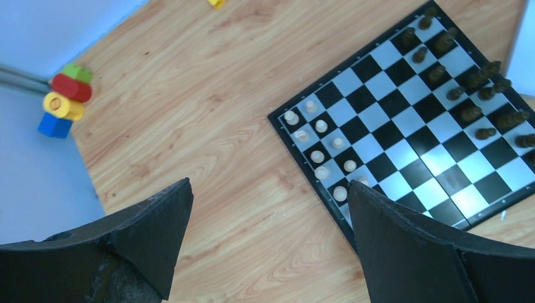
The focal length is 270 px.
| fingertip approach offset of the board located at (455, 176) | 4.7 inches |
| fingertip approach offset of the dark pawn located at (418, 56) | 9.7 inches |
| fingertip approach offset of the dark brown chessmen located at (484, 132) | 5.9 inches |
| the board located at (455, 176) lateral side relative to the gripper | right |
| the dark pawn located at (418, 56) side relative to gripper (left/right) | right |
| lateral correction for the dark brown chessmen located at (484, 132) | right: 10.3 inches |
